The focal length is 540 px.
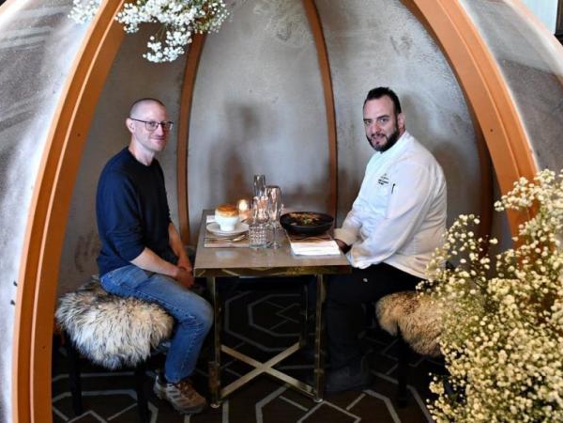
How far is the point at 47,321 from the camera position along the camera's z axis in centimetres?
204

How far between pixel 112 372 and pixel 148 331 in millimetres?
847

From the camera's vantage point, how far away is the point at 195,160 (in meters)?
4.03

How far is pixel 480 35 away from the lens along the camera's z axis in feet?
6.86

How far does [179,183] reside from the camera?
4.00 metres

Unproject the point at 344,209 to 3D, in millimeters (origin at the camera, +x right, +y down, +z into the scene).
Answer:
(494, -18, 4251)

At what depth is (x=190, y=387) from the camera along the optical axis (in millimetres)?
2727

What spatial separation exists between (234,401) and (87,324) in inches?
34.5

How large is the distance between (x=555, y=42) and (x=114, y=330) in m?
2.24

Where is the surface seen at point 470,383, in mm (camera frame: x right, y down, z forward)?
(549, 498, 1590)

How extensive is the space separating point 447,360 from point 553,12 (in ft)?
8.68

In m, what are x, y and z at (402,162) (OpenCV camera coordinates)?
(0.64, -0.26, 2.90)

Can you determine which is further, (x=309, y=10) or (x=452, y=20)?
(x=309, y=10)

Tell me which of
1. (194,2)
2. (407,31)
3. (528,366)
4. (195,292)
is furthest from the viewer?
(407,31)

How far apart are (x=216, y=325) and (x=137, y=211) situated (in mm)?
685

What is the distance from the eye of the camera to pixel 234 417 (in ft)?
8.85

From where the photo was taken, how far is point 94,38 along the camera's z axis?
211cm

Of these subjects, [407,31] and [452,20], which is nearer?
[452,20]

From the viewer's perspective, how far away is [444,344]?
1596mm

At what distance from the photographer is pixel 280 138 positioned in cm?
408

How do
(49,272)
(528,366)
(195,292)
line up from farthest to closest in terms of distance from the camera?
(195,292)
(49,272)
(528,366)

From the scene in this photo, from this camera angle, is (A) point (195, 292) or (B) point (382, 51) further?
(B) point (382, 51)

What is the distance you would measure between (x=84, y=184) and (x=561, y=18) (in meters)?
3.02
